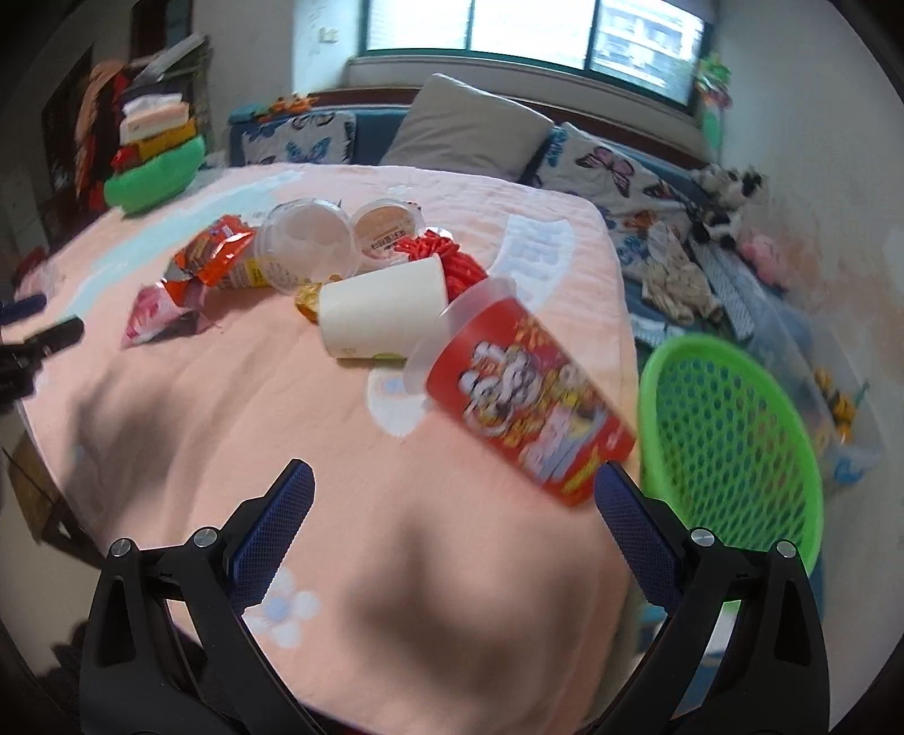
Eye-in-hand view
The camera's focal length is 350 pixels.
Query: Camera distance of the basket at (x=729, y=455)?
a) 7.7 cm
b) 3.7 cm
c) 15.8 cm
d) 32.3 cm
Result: d)
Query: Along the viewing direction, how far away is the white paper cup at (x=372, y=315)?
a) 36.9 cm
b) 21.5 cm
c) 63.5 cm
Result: b)
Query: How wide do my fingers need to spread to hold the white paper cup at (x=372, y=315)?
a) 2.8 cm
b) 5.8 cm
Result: b)
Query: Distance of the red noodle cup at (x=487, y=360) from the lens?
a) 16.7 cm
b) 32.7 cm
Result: a)
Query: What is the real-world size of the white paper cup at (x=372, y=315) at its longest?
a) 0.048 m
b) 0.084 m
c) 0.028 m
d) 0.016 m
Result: b)
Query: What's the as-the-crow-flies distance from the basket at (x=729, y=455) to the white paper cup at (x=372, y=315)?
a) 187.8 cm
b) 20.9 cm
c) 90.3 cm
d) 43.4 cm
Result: d)
